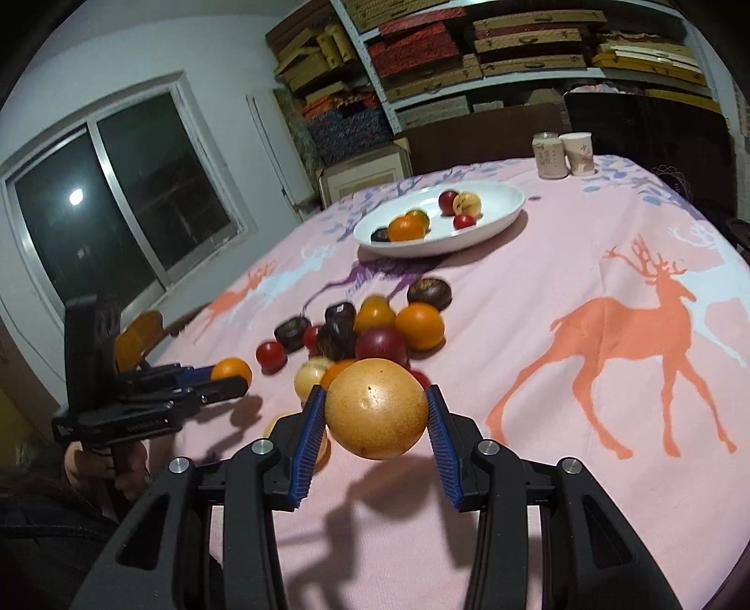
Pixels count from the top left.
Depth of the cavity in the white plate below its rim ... 1.2 inches
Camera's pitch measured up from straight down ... 60°
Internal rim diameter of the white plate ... 9.7 inches
